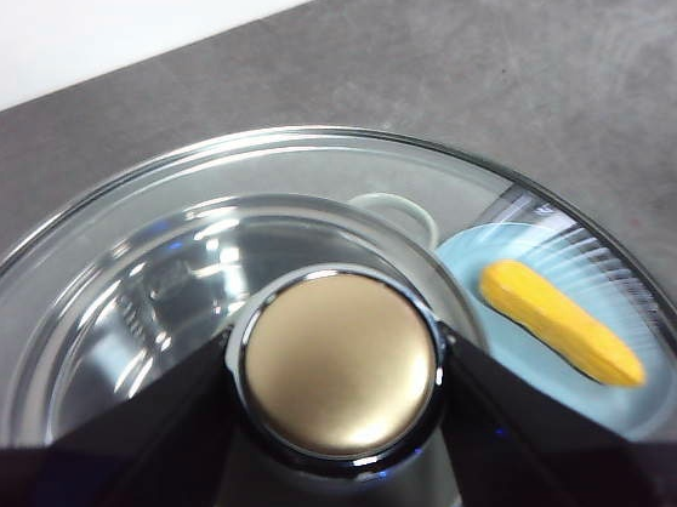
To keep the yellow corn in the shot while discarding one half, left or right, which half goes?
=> left
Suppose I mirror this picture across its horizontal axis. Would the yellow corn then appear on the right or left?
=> right
